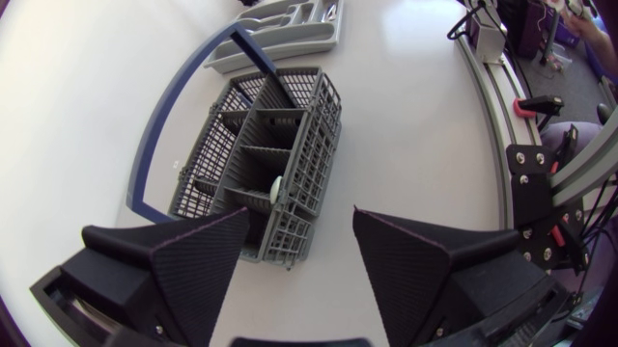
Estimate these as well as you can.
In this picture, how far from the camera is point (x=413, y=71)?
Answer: 12.9 inches
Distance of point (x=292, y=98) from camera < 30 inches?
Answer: yep
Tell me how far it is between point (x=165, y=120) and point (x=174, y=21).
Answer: 33.2 inches
